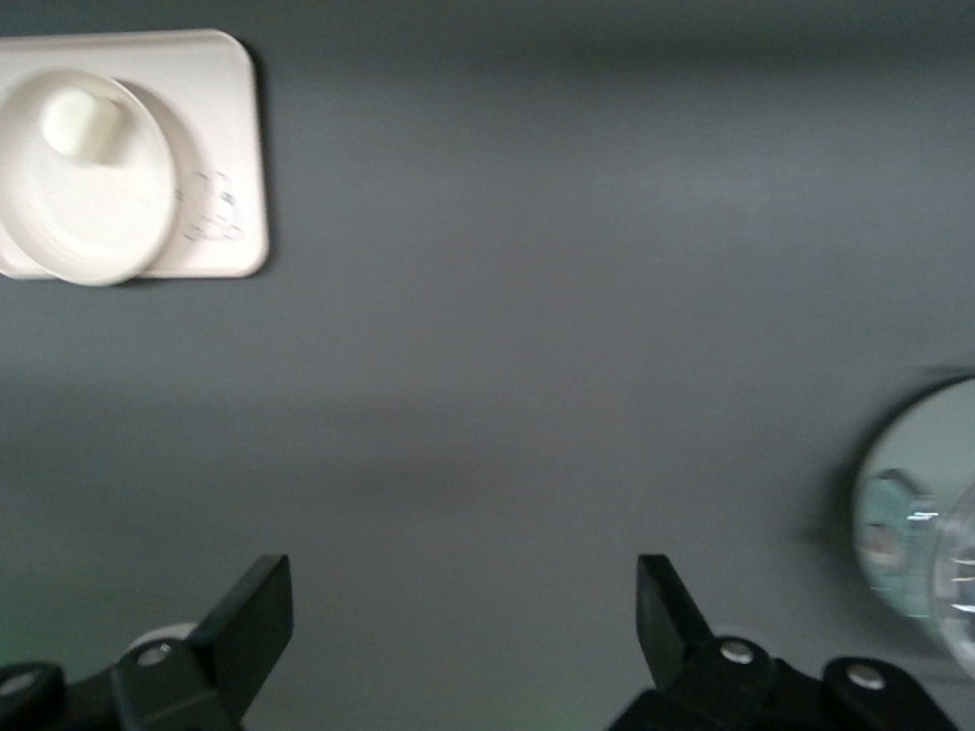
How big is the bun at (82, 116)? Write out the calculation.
True size: about 6.2 cm
Edges: (73, 159), (88, 92)
Size in pixels = sqrt((88 - 73)^2 + (159 - 92)^2) = 69 px
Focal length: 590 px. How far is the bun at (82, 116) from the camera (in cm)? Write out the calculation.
Depth = focal length * true size / size in pixels = 590 * 6.2 / 69 = 53.0 cm
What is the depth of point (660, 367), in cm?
55.5
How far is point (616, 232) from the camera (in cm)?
53.5
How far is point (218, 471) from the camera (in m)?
0.62
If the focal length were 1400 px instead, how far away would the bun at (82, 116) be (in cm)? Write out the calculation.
Depth = focal length * true size / size in pixels = 1400 * 6.2 / 69 = 125.8 cm
